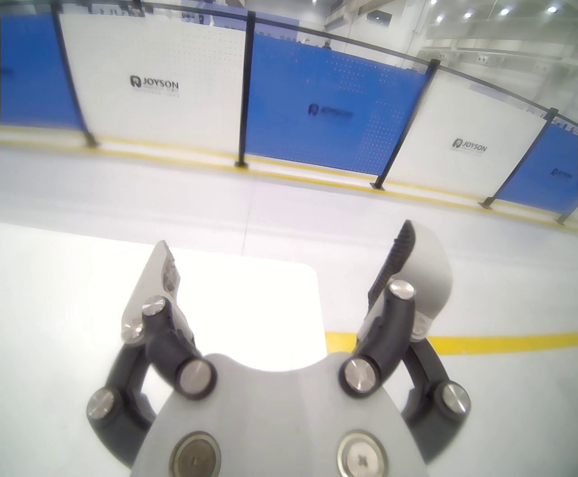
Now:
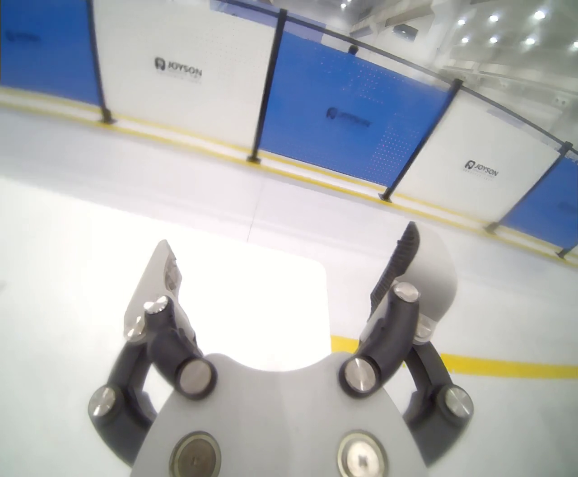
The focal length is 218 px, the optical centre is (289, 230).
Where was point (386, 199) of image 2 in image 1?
[379, 188]
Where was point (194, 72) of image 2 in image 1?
[171, 85]
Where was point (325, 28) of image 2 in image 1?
[298, 26]
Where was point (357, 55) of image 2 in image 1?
[333, 48]
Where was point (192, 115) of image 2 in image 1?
[174, 128]
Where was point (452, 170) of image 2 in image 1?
[441, 150]
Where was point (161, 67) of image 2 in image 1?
[137, 85]
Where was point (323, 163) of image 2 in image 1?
[311, 160]
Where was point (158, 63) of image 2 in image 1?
[134, 80]
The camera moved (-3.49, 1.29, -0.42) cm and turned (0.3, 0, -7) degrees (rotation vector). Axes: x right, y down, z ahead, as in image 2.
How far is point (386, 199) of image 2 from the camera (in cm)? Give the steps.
In image 1: (379, 188)
Lens distortion: small
With the camera's turn undone = (379, 188) rotated by (-0.3, 0, 7) degrees = (383, 200)
Disparity in x = 383 - 386 = -3 px, too small to triangulate
Depth: about 223.7 cm
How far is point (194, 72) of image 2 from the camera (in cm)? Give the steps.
In image 1: (171, 85)
Lens distortion: too large to triangulate
Depth: about 170.3 cm
